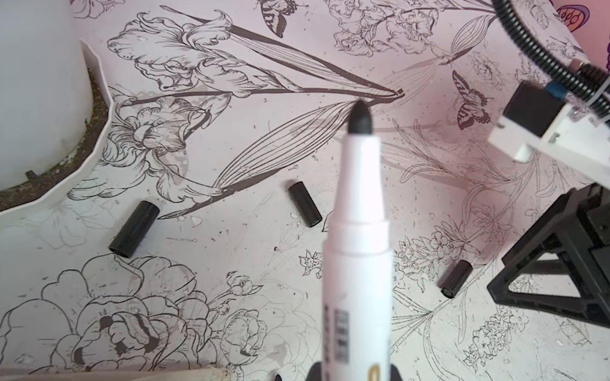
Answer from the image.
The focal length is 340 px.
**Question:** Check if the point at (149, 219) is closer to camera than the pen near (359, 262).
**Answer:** no

